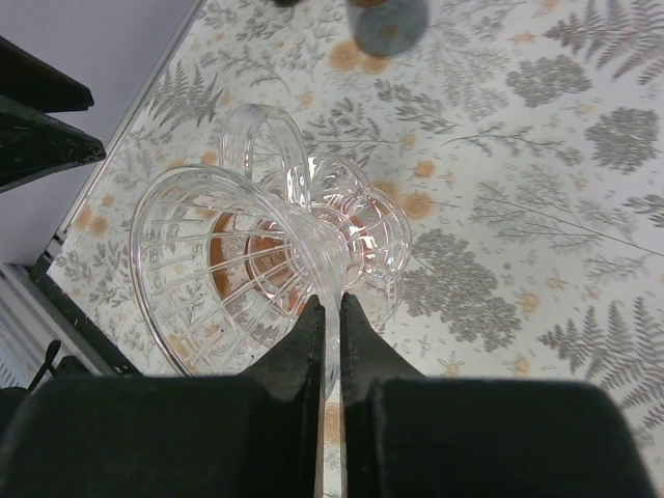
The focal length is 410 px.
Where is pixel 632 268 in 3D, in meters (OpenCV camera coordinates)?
(0.256, 0.013, 0.347)

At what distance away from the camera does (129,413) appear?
0.103 feet

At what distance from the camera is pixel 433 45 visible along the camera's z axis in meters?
0.441

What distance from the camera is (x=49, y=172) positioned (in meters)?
0.223

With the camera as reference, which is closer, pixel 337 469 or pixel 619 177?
pixel 337 469

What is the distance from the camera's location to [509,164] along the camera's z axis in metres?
0.395

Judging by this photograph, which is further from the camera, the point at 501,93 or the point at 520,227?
the point at 501,93

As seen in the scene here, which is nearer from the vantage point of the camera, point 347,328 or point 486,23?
point 347,328

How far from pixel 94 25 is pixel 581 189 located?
24.97 inches

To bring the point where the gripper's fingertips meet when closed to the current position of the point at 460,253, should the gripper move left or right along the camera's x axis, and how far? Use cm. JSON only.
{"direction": "right", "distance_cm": 12.3}

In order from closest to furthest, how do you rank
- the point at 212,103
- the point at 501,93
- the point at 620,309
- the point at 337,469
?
the point at 337,469 → the point at 620,309 → the point at 501,93 → the point at 212,103

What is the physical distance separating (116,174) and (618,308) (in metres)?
0.620

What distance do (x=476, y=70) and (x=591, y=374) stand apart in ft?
1.026

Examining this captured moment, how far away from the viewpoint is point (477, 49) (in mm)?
423

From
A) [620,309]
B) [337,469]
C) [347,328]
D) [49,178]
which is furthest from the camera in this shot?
[49,178]

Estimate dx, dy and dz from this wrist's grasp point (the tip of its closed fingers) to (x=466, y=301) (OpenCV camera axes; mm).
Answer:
(127, 27, 240)

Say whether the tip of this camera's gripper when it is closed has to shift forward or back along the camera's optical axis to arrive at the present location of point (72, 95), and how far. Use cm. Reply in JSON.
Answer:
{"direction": "forward", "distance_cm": 10.9}

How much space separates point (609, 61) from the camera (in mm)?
379

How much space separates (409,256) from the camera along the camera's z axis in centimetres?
41.3

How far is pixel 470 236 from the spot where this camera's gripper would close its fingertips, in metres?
0.284

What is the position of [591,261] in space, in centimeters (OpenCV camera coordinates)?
(22.8, 0.8, 35.8)

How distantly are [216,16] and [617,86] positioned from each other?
495 millimetres

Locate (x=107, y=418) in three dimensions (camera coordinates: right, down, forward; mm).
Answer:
(-18, 13, 31)

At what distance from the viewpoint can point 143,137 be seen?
56.6cm

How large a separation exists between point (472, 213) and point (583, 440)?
39.2 centimetres

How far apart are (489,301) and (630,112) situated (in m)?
0.214

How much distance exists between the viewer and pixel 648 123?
0.360 m
